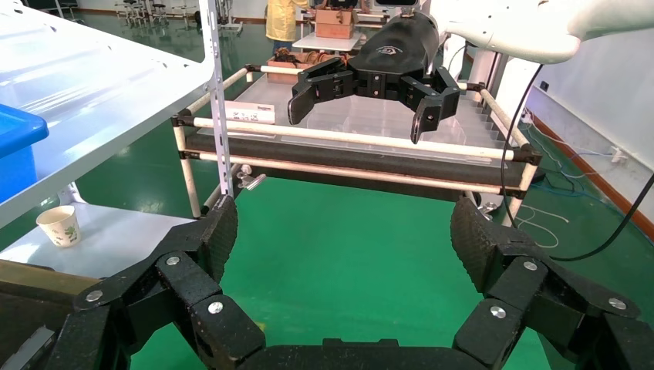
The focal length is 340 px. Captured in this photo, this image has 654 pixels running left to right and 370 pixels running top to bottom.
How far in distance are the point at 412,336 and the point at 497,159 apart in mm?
660

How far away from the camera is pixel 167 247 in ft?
0.38

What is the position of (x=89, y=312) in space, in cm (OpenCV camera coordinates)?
(-6.2, 3.2, 8.7)

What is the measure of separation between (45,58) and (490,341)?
0.73 metres

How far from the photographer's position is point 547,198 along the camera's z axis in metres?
2.21

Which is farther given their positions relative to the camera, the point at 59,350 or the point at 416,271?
the point at 416,271

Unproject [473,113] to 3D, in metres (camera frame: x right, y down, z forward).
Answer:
(0.558, -0.288, 1.277)

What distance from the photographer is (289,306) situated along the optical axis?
0.54m

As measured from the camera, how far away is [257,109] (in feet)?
3.50

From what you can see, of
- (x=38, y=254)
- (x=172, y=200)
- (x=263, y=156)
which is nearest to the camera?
(x=38, y=254)

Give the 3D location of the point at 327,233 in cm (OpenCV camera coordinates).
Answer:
(-0.1, 9.2, 68.9)

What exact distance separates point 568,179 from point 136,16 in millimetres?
5982

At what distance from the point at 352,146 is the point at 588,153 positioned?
7.520 feet

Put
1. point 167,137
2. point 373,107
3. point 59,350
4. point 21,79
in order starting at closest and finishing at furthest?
point 59,350, point 21,79, point 373,107, point 167,137

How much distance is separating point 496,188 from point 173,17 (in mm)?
6139

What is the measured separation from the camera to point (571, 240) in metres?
1.89

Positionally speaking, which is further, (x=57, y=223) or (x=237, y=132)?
(x=237, y=132)

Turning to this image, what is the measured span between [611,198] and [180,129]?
2582 millimetres

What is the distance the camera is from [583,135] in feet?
8.18

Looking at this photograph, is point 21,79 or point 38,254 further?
point 38,254

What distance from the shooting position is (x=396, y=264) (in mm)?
631

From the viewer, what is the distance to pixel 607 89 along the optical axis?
2.32 metres

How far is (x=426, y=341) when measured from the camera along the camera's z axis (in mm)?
506
